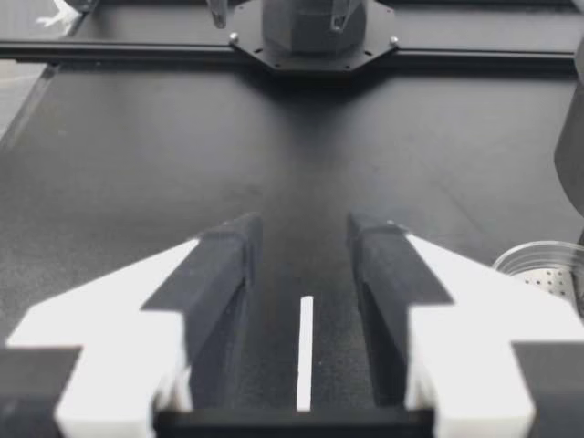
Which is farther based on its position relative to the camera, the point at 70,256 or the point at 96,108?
the point at 96,108

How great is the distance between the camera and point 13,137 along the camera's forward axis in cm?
60.6

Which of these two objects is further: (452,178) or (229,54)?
(229,54)

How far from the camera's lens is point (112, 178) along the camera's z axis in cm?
55.8

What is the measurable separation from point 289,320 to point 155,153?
0.792 ft

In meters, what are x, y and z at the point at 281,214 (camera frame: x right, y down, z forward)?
(-0.007, -0.012, 0.526)

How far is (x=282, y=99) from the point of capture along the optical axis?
652 millimetres

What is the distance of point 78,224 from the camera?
0.516 metres

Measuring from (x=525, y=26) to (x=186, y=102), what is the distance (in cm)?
45.6

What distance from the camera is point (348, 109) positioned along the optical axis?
638mm

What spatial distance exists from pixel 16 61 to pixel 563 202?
64.9 cm

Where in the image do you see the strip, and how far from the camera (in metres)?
(306, 350), 0.429 metres

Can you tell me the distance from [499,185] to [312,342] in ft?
0.826

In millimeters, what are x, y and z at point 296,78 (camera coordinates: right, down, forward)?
(7, -175, 681)

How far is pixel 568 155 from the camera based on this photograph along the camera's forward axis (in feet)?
0.873

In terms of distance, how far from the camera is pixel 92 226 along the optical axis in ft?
1.684

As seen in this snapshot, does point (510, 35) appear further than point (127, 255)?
Yes

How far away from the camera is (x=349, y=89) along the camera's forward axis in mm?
664
